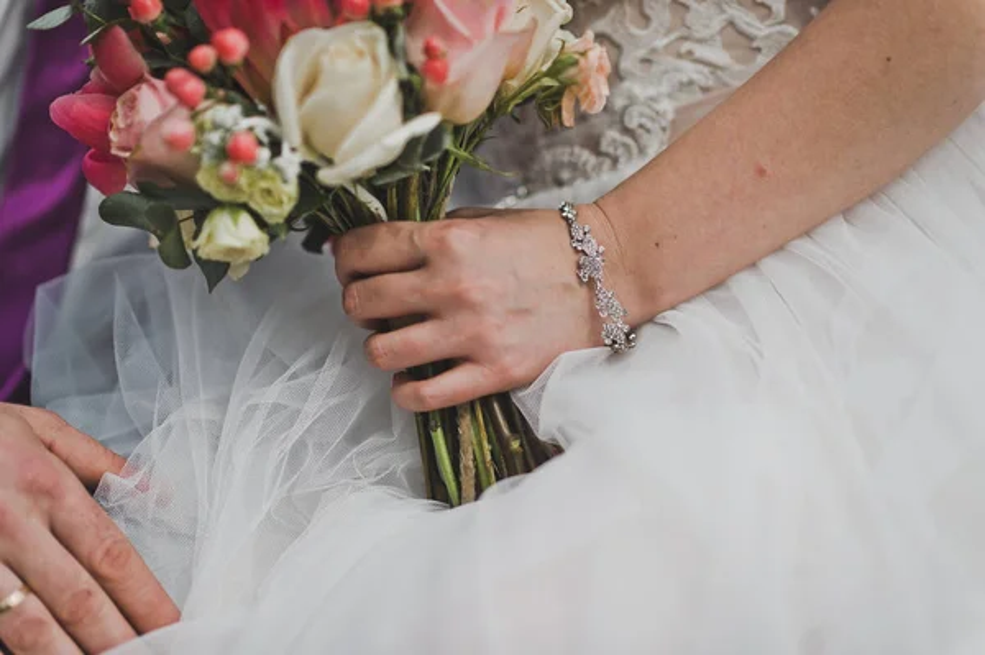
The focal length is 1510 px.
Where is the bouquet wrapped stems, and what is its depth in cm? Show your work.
Location: (470, 424)
Opposite edges: (424, 171), (483, 490)
Span in pixels = sqrt((483 - 424)^2 + (490 - 171)^2) = 324 px
Actual span ≈ 12.8 cm
Depth = focal length * actual span / span in pixels = 1510 * 12.8 / 324 = 59.7 cm
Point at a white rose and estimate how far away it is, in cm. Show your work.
Location: (343, 100)
Opposite edges: (306, 30), (380, 168)
Span in pixels = sqrt((380 - 306)^2 + (168 - 30)^2) = 157 px
Actual span ≈ 5.3 cm
Depth = focal length * actual span / span in pixels = 1510 * 5.3 / 157 = 51.0 cm
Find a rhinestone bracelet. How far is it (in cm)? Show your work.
Location: (596, 276)
Opposite edges: (567, 202), (624, 352)
Span in pixels = sqrt((624 - 567)^2 + (352 - 202)^2) = 160 px
Actual span ≈ 6.5 cm
Depth = focal length * actual span / span in pixels = 1510 * 6.5 / 160 = 61.3 cm
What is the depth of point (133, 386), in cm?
65.4
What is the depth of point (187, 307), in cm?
67.4
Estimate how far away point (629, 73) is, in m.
0.745
